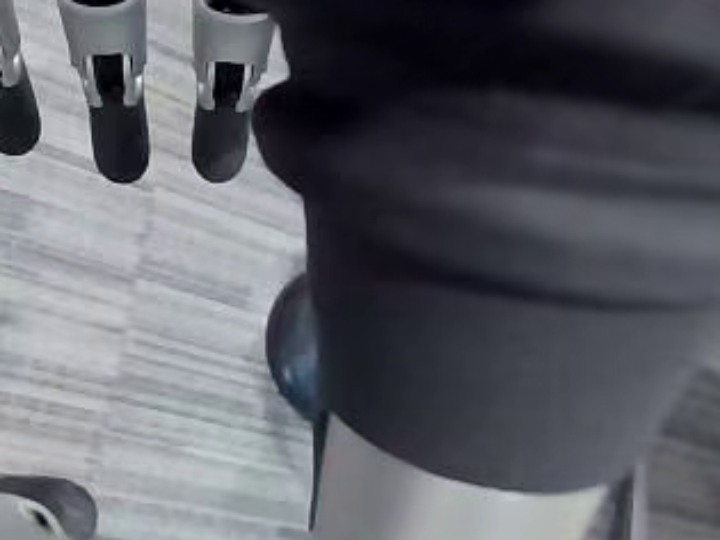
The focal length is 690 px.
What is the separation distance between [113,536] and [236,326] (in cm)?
21.9

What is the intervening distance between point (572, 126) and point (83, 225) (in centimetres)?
60.1

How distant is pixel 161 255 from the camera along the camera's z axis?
631mm

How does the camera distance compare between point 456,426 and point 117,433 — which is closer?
point 456,426

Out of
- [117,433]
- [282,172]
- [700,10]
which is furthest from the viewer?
[117,433]

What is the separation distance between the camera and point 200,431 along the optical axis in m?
0.63

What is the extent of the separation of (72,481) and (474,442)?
562mm

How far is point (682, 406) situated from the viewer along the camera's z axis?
1.05 metres

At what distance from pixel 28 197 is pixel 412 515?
0.57 metres

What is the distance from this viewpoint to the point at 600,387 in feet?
0.23

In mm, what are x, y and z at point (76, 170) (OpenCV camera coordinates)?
(-256, -91, 594)

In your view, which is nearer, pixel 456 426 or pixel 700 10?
pixel 700 10

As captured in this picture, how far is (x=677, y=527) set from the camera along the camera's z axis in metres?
0.99

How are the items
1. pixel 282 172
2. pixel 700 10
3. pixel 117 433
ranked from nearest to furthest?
pixel 700 10
pixel 282 172
pixel 117 433

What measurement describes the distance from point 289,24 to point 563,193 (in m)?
0.03

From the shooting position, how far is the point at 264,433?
2.185ft

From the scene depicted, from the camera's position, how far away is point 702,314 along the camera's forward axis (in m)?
0.07

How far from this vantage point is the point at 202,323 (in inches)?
25.45

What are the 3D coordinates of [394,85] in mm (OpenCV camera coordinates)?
(3, -15, 56)

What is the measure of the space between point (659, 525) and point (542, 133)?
3.418 ft

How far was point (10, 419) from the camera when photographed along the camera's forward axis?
52.9 centimetres

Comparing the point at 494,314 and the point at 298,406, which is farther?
the point at 298,406

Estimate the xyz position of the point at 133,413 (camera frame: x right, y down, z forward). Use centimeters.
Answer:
(-20.1, 12.7, 59.2)
